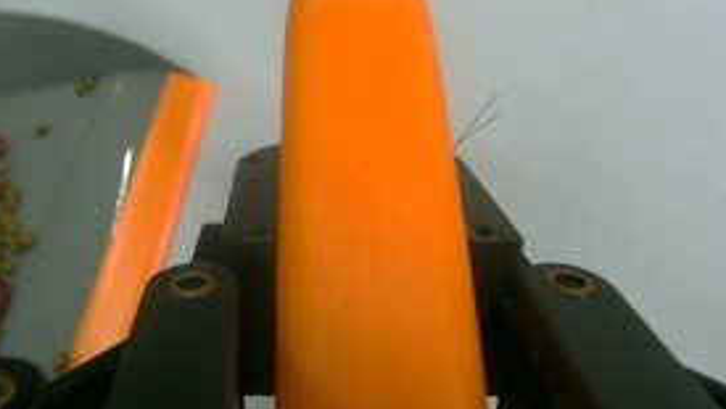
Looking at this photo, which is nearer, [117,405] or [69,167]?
[117,405]

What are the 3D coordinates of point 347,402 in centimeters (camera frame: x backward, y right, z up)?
(-6.6, -0.2, -2.2)

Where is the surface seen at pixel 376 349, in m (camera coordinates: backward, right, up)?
(-0.069, 0.001, -0.017)

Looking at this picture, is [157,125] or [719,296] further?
[157,125]

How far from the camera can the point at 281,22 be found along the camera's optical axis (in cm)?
21.6

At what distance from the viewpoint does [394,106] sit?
0.082 metres

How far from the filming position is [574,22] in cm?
21.3

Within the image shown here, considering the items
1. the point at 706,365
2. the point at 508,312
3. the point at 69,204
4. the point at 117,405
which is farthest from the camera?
the point at 69,204

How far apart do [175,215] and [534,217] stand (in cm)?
11.1

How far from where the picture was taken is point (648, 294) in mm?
170

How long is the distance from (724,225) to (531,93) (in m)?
0.067

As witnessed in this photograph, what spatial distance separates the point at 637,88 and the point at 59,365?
0.661 feet

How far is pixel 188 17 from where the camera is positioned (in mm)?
217

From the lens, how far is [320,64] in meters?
0.085

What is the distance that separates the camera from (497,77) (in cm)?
20.4

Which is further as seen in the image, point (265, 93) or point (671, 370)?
point (265, 93)

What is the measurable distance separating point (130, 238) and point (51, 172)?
0.140 feet

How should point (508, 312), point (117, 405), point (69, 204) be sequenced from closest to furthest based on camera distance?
point (117, 405), point (508, 312), point (69, 204)

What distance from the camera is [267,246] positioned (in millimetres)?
81

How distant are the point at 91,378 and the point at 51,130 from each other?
16.0 cm

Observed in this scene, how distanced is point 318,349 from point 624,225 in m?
0.137

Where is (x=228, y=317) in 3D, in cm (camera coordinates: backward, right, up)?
(-6.7, -1.6, -1.3)

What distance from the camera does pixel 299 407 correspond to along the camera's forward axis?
0.067 meters
